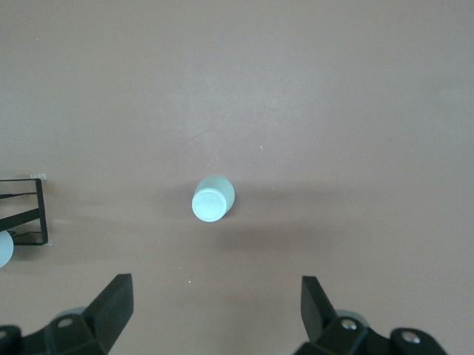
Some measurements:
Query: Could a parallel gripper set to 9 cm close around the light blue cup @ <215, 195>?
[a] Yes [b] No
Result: [a]
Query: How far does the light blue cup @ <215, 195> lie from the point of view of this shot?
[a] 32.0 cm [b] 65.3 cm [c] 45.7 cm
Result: [c]
